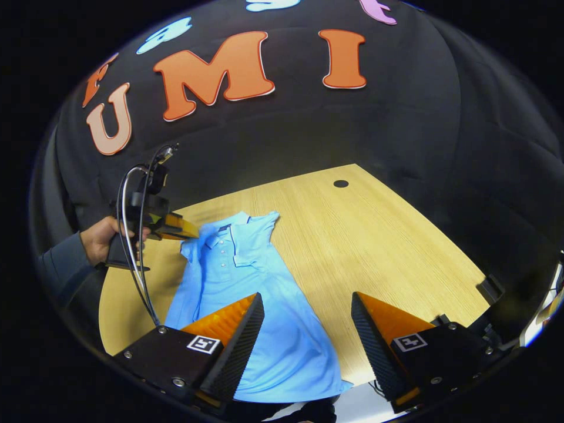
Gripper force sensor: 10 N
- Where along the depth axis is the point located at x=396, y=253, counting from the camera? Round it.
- 33 cm
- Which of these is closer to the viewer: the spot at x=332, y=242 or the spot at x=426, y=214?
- The spot at x=332, y=242
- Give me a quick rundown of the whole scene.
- A light blue garment is spread out on a light wood tabletop, with a dark backdrop behind it carrying big colorful letters. A hand on the left holds a gripper device against the garment. Two more gripper fingers, orange and black with square markers, poke in from the bottom.
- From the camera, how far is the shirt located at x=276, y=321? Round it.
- 26 cm
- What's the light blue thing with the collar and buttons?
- It's a short-sleeved polo-style garment, maybe a shirt or a dress.
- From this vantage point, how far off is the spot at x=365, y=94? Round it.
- 47 cm
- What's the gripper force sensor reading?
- It's reading 10 N.
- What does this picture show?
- A wide-angle view of handheld grippers working on a light blue collared garment laid on a wooden table.
